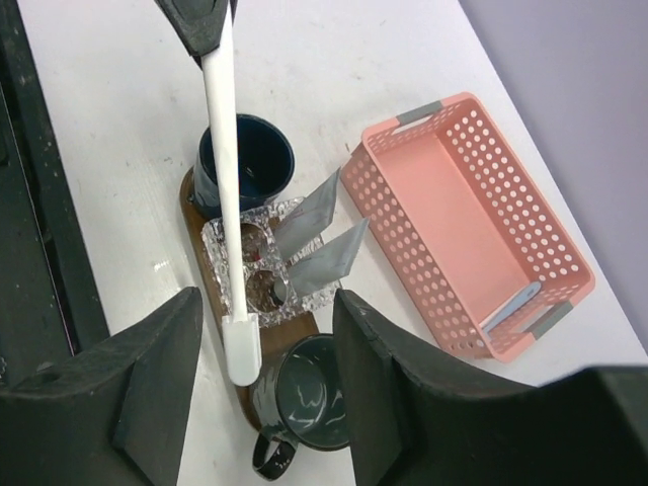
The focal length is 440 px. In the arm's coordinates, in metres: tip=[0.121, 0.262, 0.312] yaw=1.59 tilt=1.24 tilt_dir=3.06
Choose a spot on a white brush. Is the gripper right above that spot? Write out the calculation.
White brush: at (241, 333)
Spot straight below the gripper: (243, 313)
Error right in the image ≈ 0.000 m
Error up in the image ≈ -0.008 m
Image right, in the arm's axes = (cos(yaw), sin(yaw)) = (cos(1.59), sin(1.59)) = (-0.019, 1.000)
Image up, in the arm's axes = (-sin(yaw), cos(yaw)) = (-1.000, -0.019)
Move = error right × image right + error up × image up = 0.000 × (-0.019, 1.000) + (-0.008) × (-1.000, -0.019) = (0.008, 0.000) m
Goal = tip + move = (0.121, 0.262) + (0.008, 0.000) = (0.129, 0.262) m
Distance to move = √(0.008² + 0.000²) = 0.008 m
Lined up (within 0.02 m)? 0.008 < 0.02, so yes
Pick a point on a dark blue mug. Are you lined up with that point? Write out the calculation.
Dark blue mug: at (264, 154)
Spot straight below the gripper: (243, 313)
Error right in the image ≈ 0.068 m
Error up in the image ≈ 0.206 m
Image right, in the arm's axes = (cos(yaw), sin(yaw)) = (cos(1.59), sin(1.59)) = (-0.019, 1.000)
Image up, in the arm's axes = (-sin(yaw), cos(yaw)) = (-1.000, -0.019)
Move = error right × image right + error up × image up = 0.068 × (-0.019, 1.000) + 0.206 × (-1.000, -0.019) = (-0.207, 0.064) m
Goal = tip + move = (0.121, 0.262) + (-0.207, 0.064) = (-0.086, 0.326) m
Distance to move = √((-0.207)² + 0.064²) = 0.217 m
Lined up (within 0.02 m)? 0.217 ≥ 0.02, so no
